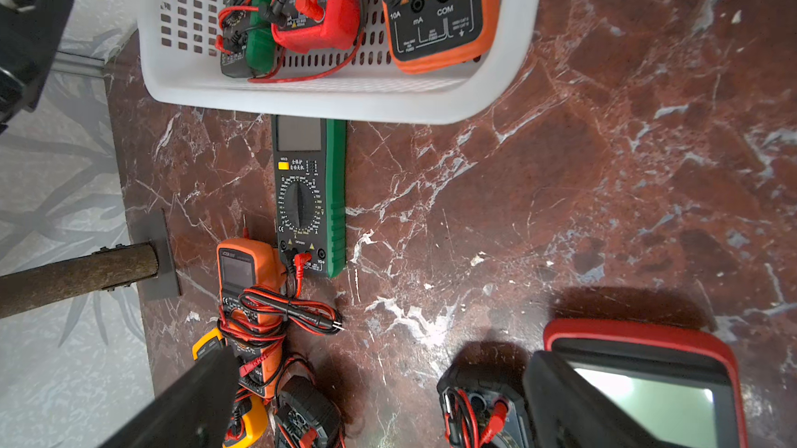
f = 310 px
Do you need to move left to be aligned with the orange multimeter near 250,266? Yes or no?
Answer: yes
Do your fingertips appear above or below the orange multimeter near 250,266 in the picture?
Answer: below
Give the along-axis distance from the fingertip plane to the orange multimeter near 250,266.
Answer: around 206 mm
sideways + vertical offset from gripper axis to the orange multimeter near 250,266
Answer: left by 144 mm / down by 139 mm
